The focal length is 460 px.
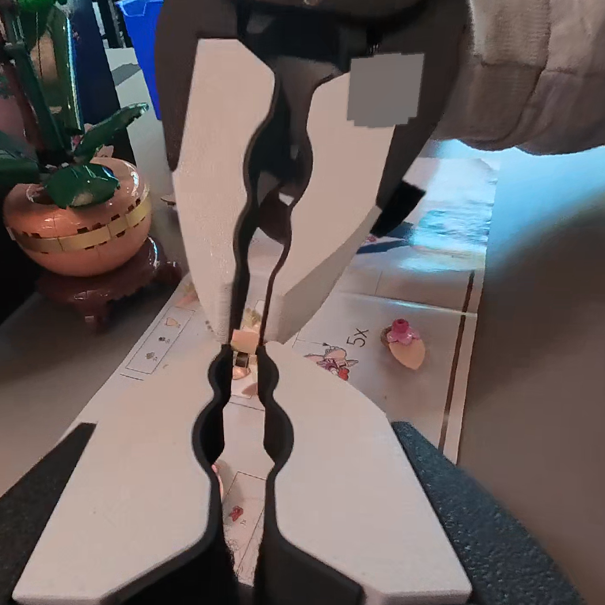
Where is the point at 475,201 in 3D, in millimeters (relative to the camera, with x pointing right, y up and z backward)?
(120, 66, -370)

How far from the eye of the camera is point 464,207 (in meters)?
0.364

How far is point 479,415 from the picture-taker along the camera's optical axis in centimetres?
21.7

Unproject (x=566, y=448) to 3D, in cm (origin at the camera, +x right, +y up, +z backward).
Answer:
(10.9, -6.4, -20.4)

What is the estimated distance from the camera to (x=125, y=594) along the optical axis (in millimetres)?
55

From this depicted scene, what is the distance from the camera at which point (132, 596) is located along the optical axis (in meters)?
0.056

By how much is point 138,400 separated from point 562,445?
0.608ft

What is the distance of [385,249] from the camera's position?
0.325 metres

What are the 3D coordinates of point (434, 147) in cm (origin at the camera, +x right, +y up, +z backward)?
(10.7, 12.5, -44.3)

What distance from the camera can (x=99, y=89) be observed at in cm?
34.8

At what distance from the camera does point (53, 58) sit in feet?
0.865

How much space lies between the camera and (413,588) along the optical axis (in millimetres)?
61

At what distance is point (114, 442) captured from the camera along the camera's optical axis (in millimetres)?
83
